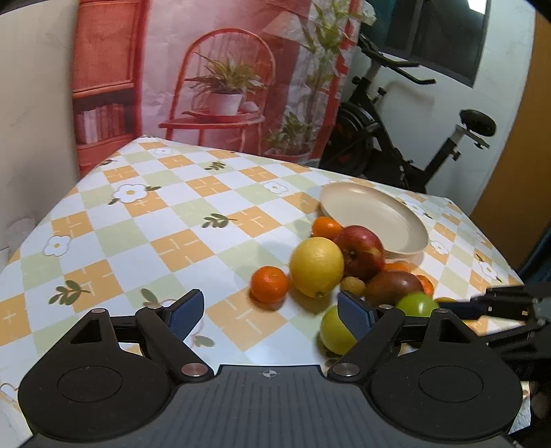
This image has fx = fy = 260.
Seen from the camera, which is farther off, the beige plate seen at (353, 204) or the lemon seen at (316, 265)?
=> beige plate
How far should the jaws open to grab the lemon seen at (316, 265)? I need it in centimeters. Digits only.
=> 5.8
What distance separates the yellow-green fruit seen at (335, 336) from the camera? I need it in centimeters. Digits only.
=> 19.5
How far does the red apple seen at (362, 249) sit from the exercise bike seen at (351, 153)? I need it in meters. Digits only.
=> 1.291
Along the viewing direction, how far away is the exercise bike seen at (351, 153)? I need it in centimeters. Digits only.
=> 140.3
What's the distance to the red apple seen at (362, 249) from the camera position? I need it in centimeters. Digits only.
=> 26.5
